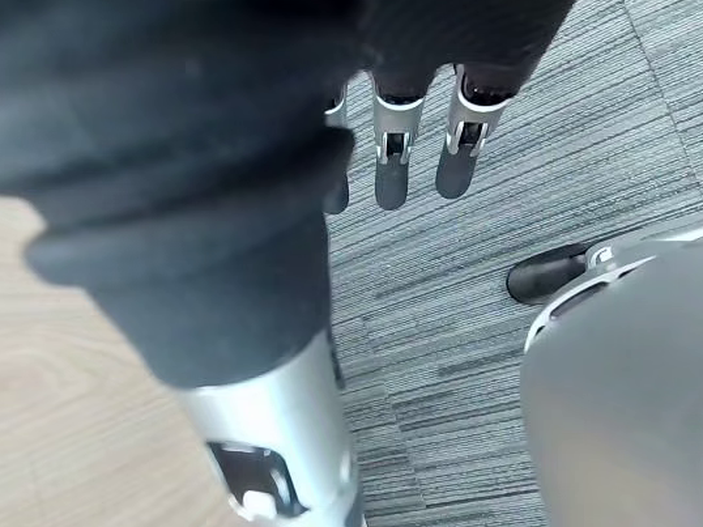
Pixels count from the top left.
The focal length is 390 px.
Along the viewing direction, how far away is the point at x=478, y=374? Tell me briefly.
The point at x=478, y=374 sits 57.4 cm from the camera.
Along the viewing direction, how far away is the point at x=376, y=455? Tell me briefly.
The point at x=376, y=455 sits 62.3 cm from the camera.
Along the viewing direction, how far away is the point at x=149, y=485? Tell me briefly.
The point at x=149, y=485 sits 32.6 cm from the camera.
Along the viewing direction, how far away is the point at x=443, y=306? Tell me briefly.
The point at x=443, y=306 sits 59.4 cm from the camera.
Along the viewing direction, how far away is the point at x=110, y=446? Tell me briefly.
The point at x=110, y=446 sits 30.9 cm from the camera.
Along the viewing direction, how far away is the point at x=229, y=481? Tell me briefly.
The point at x=229, y=481 sits 5.8 cm from the camera.
